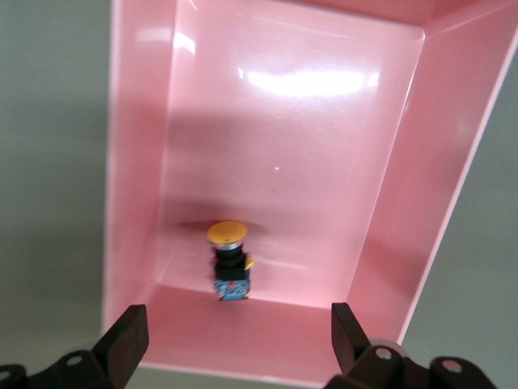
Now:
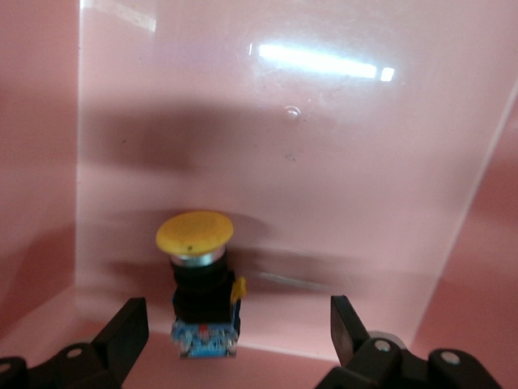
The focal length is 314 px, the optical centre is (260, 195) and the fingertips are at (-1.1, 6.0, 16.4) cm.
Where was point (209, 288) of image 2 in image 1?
[234, 262]
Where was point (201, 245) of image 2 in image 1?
[231, 239]
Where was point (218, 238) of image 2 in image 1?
[239, 236]
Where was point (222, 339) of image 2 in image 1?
[241, 289]
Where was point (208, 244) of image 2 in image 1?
[234, 238]
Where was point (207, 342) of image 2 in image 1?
[233, 291]
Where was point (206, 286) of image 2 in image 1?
[232, 261]
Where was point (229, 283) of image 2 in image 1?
[244, 259]
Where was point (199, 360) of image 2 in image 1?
[228, 301]
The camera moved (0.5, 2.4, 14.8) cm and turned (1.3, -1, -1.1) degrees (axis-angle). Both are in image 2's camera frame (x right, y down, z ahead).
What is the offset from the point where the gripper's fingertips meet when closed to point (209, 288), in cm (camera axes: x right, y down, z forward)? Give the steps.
Match in image 1: (234, 262)
Lens distortion: small
With the camera's turn undone = (234, 262) rotated by (-1.3, 1, 1.1) degrees = (238, 269)
Shift in x = 238 − 209 = 29 px
Pixels from centre = 238 − 260 = -22 px
Depth = (focal length × move right − pixels from centre × move ahead) / shift = (314 × 0.5 − (-22) × 14.8) / 29 = (157 − (-325.6)) / 29 = 482.6 / 29 = 16.6 cm
Right of the camera = (x − centre x) × depth / focal length = (209 − 260) × 16.6 / 314 = -2.7 cm
Down from the camera = (y − centre y) × depth / focal length = (288 − 195) × 16.6 / 314 = 4.9 cm
From the fingertips = (right, down, depth) − fingertips = (-2.7, 4.9, 16.6) − (-1.1, 6.0, 16.4) = (-1.6, -1.1, 0.2) cm
Between the fingers? maybe
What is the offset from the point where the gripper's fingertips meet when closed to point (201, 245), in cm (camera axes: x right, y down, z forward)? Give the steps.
Match in image 1: (231, 239)
Lens distortion: small
With the camera's turn undone = (231, 239) rotated by (-1.3, 1, 1.1) degrees = (236, 246)
Shift in x = 236 − 201 = 35 px
Pixels from centre = 236 − 260 = -24 px
Depth = (focal length × move right − pixels from centre × move ahead) / shift = (314 × 0.5 − (-24) × 14.8) / 35 = (157 − (-355.2)) / 35 = 512.2 / 35 = 14.6 cm
Right of the camera = (x − centre x) × depth / focal length = (201 − 260) × 14.6 / 314 = -2.7 cm
Down from the camera = (y − centre y) × depth / focal length = (245 − 195) × 14.6 / 314 = 2.3 cm
From the fingertips = (right, down, depth) − fingertips = (-2.7, 2.3, 14.6) − (-1.1, 6.0, 16.4) = (-1.6, -3.7, -1.8) cm
Between the fingers? no
